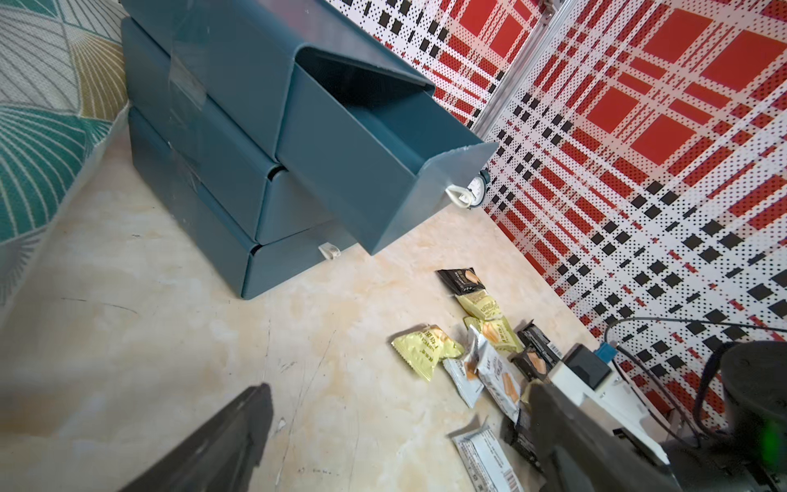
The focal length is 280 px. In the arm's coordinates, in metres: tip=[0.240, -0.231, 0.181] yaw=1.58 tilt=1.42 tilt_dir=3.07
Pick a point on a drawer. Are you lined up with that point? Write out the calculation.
Drawer: at (252, 267)
Where the gripper would land, going straight down: below the image
Offset right in the image ~ -0.084 m
Offset up in the image ~ 0.137 m
Image right, in the arm's axes = (cos(yaw), sin(yaw)) = (cos(1.58), sin(1.58)) = (-0.009, 1.000)
Image up, in the arm's axes = (-sin(yaw), cos(yaw)) = (-1.000, -0.009)
Move = offset right * image right + offset up * image up = -0.084 * (-0.009, 1.000) + 0.137 * (-1.000, -0.009) = (-0.136, -0.085) m
Target = tip + move = (0.240, -0.231) + (-0.136, -0.085) = (0.104, -0.316) m
Distance to move = sqrt((-0.136)**2 + (-0.085)**2) = 0.160 m
Lined up (within 0.02 m)? 0.160 >= 0.02, so no
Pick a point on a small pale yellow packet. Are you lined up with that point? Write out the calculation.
Small pale yellow packet: at (424, 345)
Where the gripper would land, going straight down: below the image
Offset right in the image ~ 0.110 m
Offset up in the image ~ 0.142 m
Image right, in the arm's axes = (cos(yaw), sin(yaw)) = (cos(1.58), sin(1.58)) = (-0.009, 1.000)
Image up, in the arm's axes = (-sin(yaw), cos(yaw)) = (-1.000, -0.009)
Move = offset right * image right + offset up * image up = 0.110 * (-0.009, 1.000) + 0.142 * (-1.000, -0.009) = (-0.143, 0.109) m
Target = tip + move = (0.240, -0.231) + (-0.143, 0.109) = (0.097, -0.122) m
Distance to move = sqrt((-0.143)**2 + 0.109**2) = 0.180 m
Lined up (within 0.02 m)? 0.180 >= 0.02, so no
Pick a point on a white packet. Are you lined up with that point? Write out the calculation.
White packet: at (487, 465)
Where the gripper would land, going straight down: below the image
Offset right in the image ~ 0.181 m
Offset up in the image ~ 0.048 m
Image right, in the arm's axes = (cos(yaw), sin(yaw)) = (cos(1.58), sin(1.58)) = (-0.009, 1.000)
Image up, in the arm's axes = (-sin(yaw), cos(yaw)) = (-1.000, -0.009)
Move = offset right * image right + offset up * image up = 0.181 * (-0.009, 1.000) + 0.048 * (-1.000, -0.009) = (-0.050, 0.181) m
Target = tip + move = (0.240, -0.231) + (-0.050, 0.181) = (0.190, -0.050) m
Distance to move = sqrt((-0.050)**2 + 0.181**2) = 0.188 m
Lined up (within 0.02 m)? 0.188 >= 0.02, so no
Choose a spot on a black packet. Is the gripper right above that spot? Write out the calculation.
Black packet: at (463, 282)
Where the gripper would land, going straight down: below the image
Offset right in the image ~ 0.197 m
Offset up in the image ~ 0.280 m
Image right, in the arm's axes = (cos(yaw), sin(yaw)) = (cos(1.58), sin(1.58)) = (-0.009, 1.000)
Image up, in the arm's axes = (-sin(yaw), cos(yaw)) = (-1.000, -0.009)
Move = offset right * image right + offset up * image up = 0.197 * (-0.009, 1.000) + 0.280 * (-1.000, -0.009) = (-0.282, 0.194) m
Target = tip + move = (0.240, -0.231) + (-0.282, 0.194) = (-0.042, -0.037) m
Distance to move = sqrt((-0.282)**2 + 0.194**2) = 0.342 m
Lined up (within 0.02 m)? 0.342 >= 0.02, so no
